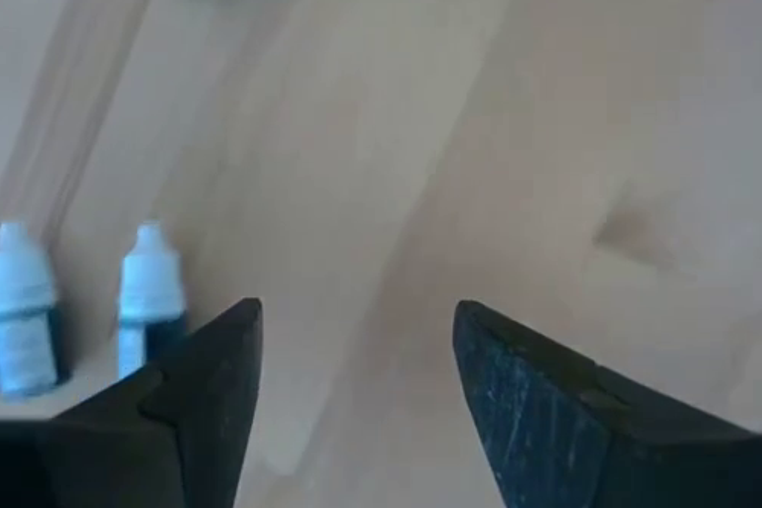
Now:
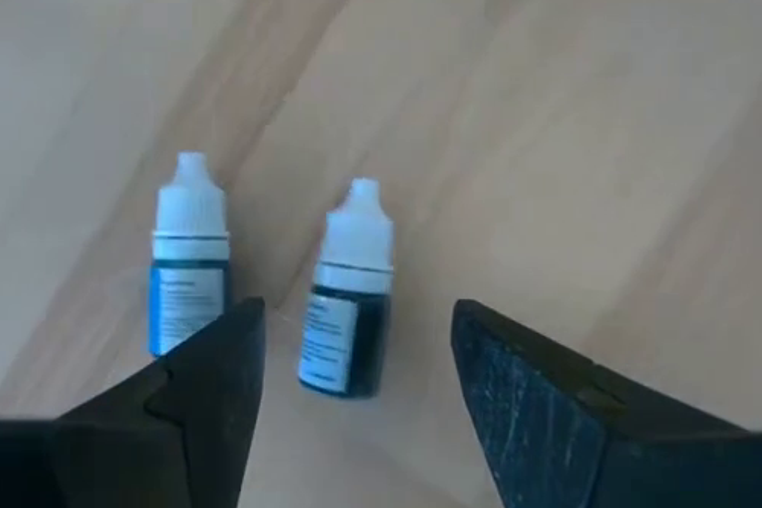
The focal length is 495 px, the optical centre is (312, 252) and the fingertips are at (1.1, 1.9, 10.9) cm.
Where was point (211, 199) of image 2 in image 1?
[33, 257]
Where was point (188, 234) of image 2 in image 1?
[13, 290]
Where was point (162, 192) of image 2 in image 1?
out of view
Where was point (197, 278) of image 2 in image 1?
[25, 325]
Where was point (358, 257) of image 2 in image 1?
[149, 289]
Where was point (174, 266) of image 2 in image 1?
[4, 318]
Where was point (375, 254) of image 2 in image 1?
[163, 285]
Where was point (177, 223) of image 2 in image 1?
[3, 283]
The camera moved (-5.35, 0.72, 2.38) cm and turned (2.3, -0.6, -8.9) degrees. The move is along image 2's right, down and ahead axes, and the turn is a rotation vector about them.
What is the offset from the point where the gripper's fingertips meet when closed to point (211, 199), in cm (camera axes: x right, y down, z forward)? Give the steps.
Match in image 1: (33, 257)
Lens distortion: small
Corrected for the turn = (33, 257) rotated by (-2.3, 0.6, 8.9) degrees = (41, 234)
Disparity in x = 41 - 211 = -170 px
Pixels from centre = 41 - 312 = -271 px
Depth = (focal length · move right - pixels from centre · move ahead) / disparity = (495 · (-5.35) - (-271) · 2.38) / (-170) = (-2648.25 - (-644.98)) / (-170) = -2003.27 / (-170) = 11.8 cm
Right of the camera = (x - centre x) · depth / focal length = (211 - 312) · 11.8 / 495 = -2.4 cm
Down from the camera = (y - centre y) · depth / focal length = (199 - 252) · 11.8 / 495 = -1.3 cm
Offset = (right, down, depth) - fingertips = (-2.4, -1.3, 11.8) - (1.1, 1.9, 10.9) = (-3.5, -3.2, 0.9) cm
Between the fingers? no
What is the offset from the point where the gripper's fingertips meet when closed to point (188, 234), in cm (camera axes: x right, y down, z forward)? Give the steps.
Match in image 1: (13, 290)
Lens distortion: small
Corrected for the turn = (13, 290) rotated by (-2.3, 0.6, 8.9) degrees = (16, 263)
Disparity in x = 16 - 188 = -172 px
Pixels from centre = 16 - 312 = -296 px
Depth = (focal length · move right - pixels from centre · move ahead) / disparity = (495 · (-5.35) - (-296) · 2.38) / (-172) = (-2648.25 - (-704.48)) / (-172) = -1943.77 / (-172) = 11.3 cm
Right of the camera = (x - centre x) · depth / focal length = (188 - 312) · 11.3 / 495 = -2.8 cm
Down from the camera = (y - centre y) · depth / focal length = (234 - 252) · 11.3 / 495 = -0.4 cm
Offset = (right, down, depth) - fingertips = (-2.8, -0.4, 11.3) - (1.1, 1.9, 10.9) = (-3.9, -2.3, 0.4) cm
Between the fingers? no
